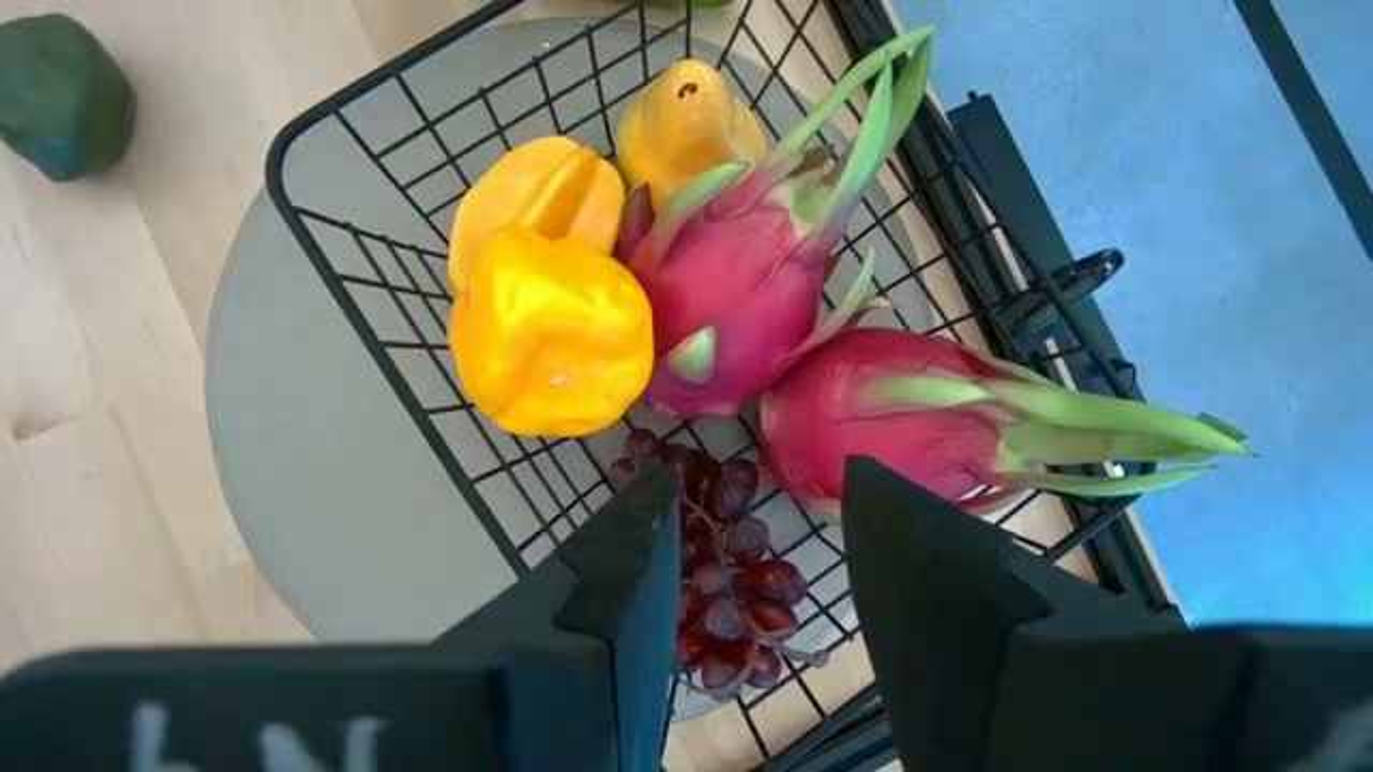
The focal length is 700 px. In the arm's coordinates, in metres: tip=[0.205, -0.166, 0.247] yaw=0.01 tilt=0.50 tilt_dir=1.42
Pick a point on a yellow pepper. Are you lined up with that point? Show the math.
Yellow pepper: pixel (548, 333)
Spot straight below the gripper: (660, 483)
Gap right in the picture ~ -0.045 m
Gap up in the picture ~ 0.052 m
Picture right, in the arm's axes = (cos(yaw), sin(yaw)) = (cos(0.01), sin(0.01)) = (1.000, 0.010)
Picture up, in the arm's axes = (-sin(yaw), cos(yaw)) = (-0.010, 1.000)
Move = gap right * picture right + gap up * picture up = -0.045 * (1.000, 0.010) + 0.052 * (-0.010, 1.000) = (-0.046, 0.052) m
New position = tip + move = (0.205, -0.166) + (-0.046, 0.052) = (0.159, -0.114) m
Distance to move = sqrt((-0.046)**2 + 0.052**2) = 0.069 m
Lined up (within 0.02 m)? 0.069 >= 0.02, so no
